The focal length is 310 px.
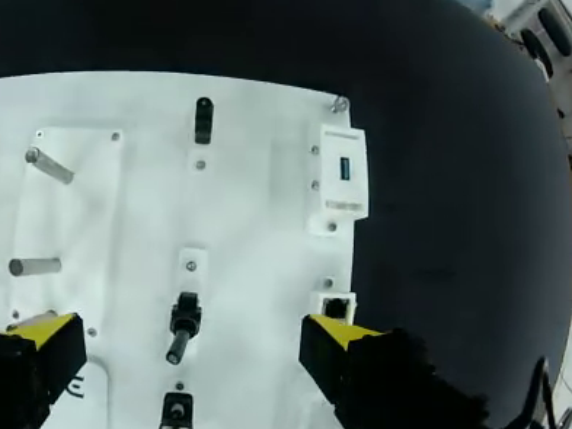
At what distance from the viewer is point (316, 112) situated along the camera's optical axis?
0.617 ft

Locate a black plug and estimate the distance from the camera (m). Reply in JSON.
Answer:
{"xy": [181, 325], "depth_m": 0.122}

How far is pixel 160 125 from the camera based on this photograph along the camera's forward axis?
0.525 ft

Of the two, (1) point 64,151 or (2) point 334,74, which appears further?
(2) point 334,74

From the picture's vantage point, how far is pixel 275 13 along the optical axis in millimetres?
201

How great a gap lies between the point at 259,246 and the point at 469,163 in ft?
0.647

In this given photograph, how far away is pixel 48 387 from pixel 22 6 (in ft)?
0.960

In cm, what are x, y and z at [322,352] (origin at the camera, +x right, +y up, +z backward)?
(1.5, -4.9, -10.3)

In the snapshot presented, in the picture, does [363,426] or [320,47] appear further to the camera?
[320,47]

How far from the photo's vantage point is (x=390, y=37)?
0.751ft

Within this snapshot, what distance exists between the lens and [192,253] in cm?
15.4

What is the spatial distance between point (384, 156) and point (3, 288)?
260mm

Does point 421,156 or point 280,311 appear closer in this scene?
point 280,311

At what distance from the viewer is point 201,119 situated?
0.422ft

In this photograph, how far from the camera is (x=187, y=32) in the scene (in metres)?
0.180

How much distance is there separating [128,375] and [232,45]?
21.8cm

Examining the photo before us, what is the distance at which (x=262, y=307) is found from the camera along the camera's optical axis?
0.530 ft

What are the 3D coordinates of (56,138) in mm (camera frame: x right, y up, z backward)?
(-129, 45, -137)
